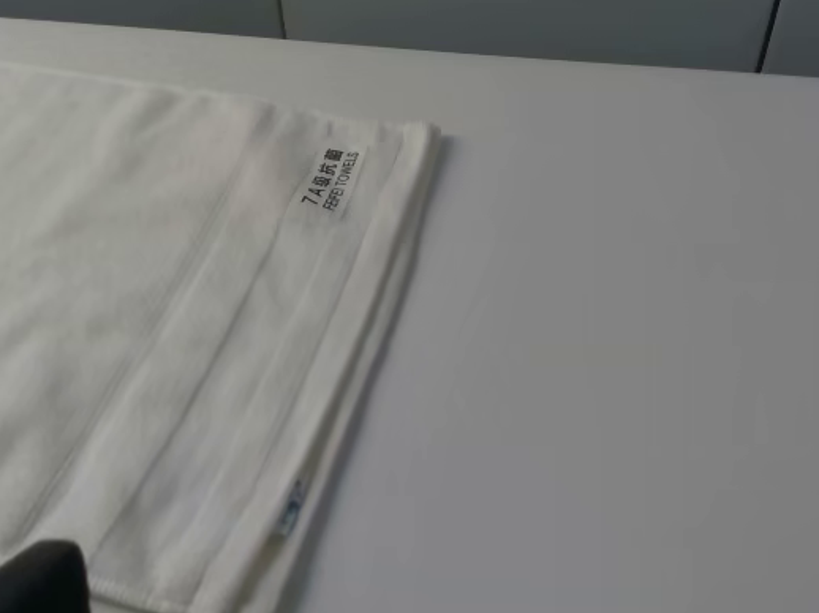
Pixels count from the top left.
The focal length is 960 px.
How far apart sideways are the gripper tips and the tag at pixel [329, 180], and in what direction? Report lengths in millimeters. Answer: 47 millimeters left
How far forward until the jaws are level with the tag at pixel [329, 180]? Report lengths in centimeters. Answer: 44.1 centimeters
